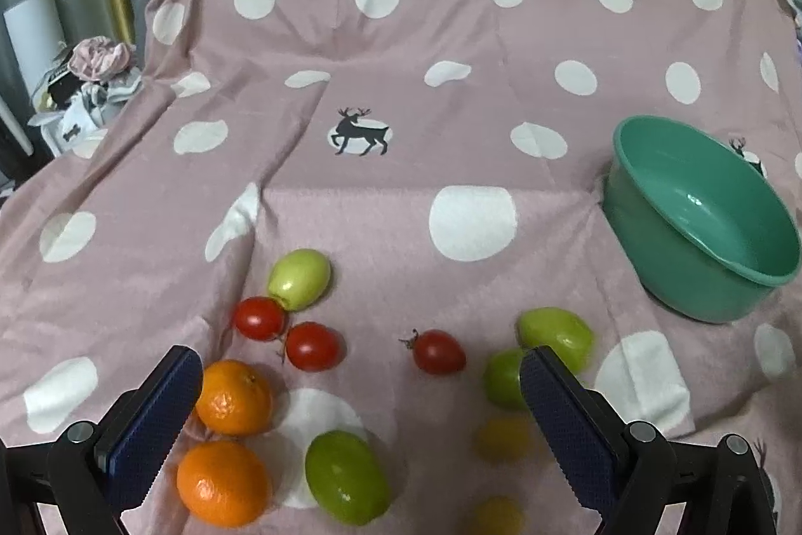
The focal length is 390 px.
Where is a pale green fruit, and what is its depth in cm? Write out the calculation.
Position in the image: (299, 279)
Opposite edges: (280, 303), (321, 253)
Apparent size = sqrt((321 - 280)^2 + (303 - 253)^2) = 65 px
True size ≈ 4.2 cm
Depth = focal length * true size / apparent size = 390 * 4.2 / 65 = 25.2 cm
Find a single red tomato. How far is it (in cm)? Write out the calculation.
Position in the image: (438, 351)
Opposite edges: (416, 365), (455, 338)
Apparent size = sqrt((455 - 416)^2 + (365 - 338)^2) = 47 px
True size ≈ 2.6 cm
Depth = focal length * true size / apparent size = 390 * 2.6 / 47 = 21.6 cm
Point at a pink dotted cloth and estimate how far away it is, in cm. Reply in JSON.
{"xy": [430, 119], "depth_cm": 42.9}
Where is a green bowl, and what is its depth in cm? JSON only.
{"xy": [700, 223], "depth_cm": 28.5}
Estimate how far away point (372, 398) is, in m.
0.21
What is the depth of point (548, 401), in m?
0.09
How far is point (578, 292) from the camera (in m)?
0.24
